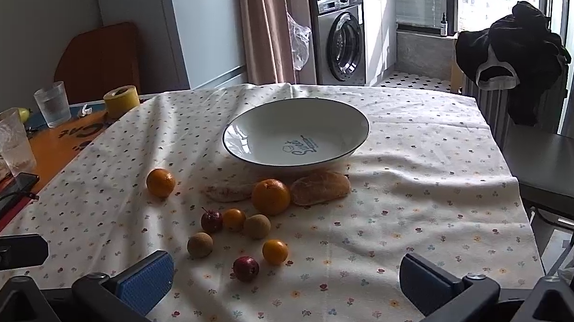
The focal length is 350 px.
Operator: The yellow tape roll seen at x=121, y=100 is where the small orange seen at x=270, y=196 needs to go. Does it have to move closer to the camera or farther from the camera?
Robot: farther
Operator: In terms of the image's left and right, which way does the small orange seen at x=270, y=196 go to reach the yellow tape roll seen at x=121, y=100?
Robot: left
Operator: Horizontally, relative to the white bowl seen at x=289, y=136, is the yellow tape roll seen at x=121, y=100 left or right in the picture?
Robot: left
Operator: For reaching the white bowl seen at x=289, y=136, does the small orange seen at x=270, y=196 go up or down in the picture?
Robot: up
Operator: Considering only the image's vertical axis, to reach the yellow tape roll seen at x=121, y=100, which way does the small orange seen at x=270, y=196 need to move?
Robot: up
